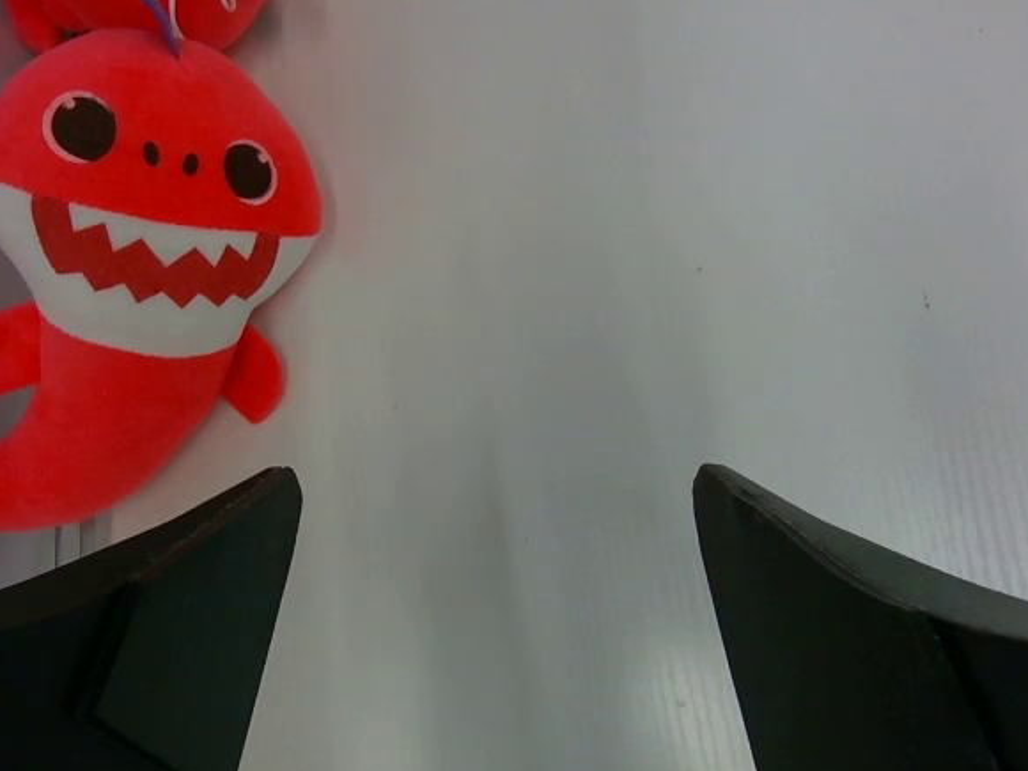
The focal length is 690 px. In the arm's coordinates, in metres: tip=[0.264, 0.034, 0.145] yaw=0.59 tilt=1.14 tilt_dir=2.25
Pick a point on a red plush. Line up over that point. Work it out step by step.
Red plush: pixel (135, 174)
Where the gripper would land: (556, 529)
Gap right in the image ≈ -0.130 m
Gap up in the image ≈ 0.113 m
Image right, in the arm's axes = (cos(yaw), sin(yaw)) = (cos(0.59), sin(0.59)) = (0.831, 0.556)
Image up, in the arm's axes = (-sin(yaw), cos(yaw)) = (-0.556, 0.831)
Move = gap right × image right + gap up × image up = -0.130 × (0.831, 0.556) + 0.113 × (-0.556, 0.831) = (-0.171, 0.022) m
New position = tip + move = (0.264, 0.034) + (-0.171, 0.022) = (0.093, 0.056) m
Distance to move = √((-0.171)² + 0.022²) = 0.172 m
Lined up before the move (within 0.02 m)? 0.172 ≥ 0.02, so no
